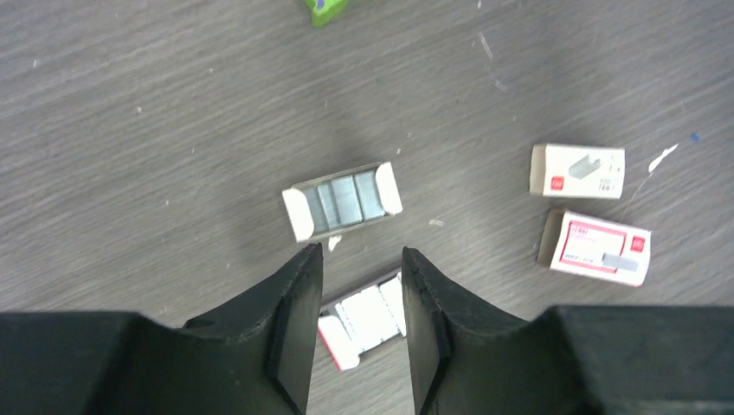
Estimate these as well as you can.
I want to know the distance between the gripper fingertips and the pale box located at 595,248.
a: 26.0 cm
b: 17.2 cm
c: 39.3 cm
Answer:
b
